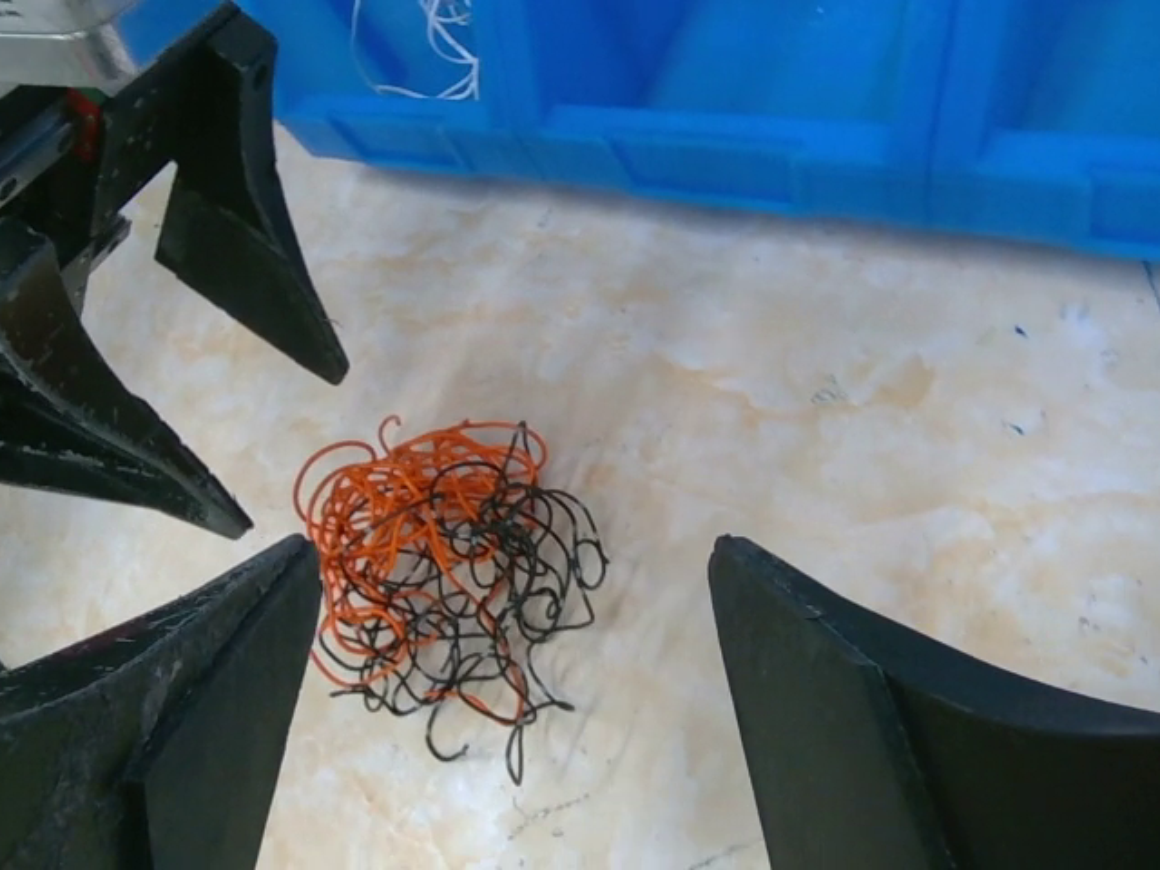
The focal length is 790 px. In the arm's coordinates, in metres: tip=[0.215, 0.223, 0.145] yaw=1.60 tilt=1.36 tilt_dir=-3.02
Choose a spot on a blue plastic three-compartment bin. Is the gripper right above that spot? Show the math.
Blue plastic three-compartment bin: at (796, 125)
Where the gripper would land: (695, 671)
Gap right in the picture ~ 0.065 m
Gap up in the picture ~ 0.155 m
Picture right, in the arm's axes = (cos(yaw), sin(yaw)) = (cos(1.60), sin(1.60)) = (-0.029, 1.000)
Picture up, in the arm's axes = (-sin(yaw), cos(yaw)) = (-1.000, -0.029)
Move = gap right * picture right + gap up * picture up = 0.065 * (-0.029, 1.000) + 0.155 * (-1.000, -0.029) = (-0.157, 0.061) m
New position = tip + move = (0.215, 0.223) + (-0.157, 0.061) = (0.058, 0.284) m
Length of the move = sqrt((-0.157)**2 + 0.061**2) = 0.168 m
Lined up (within 0.02 m)? 0.168 >= 0.02, so no
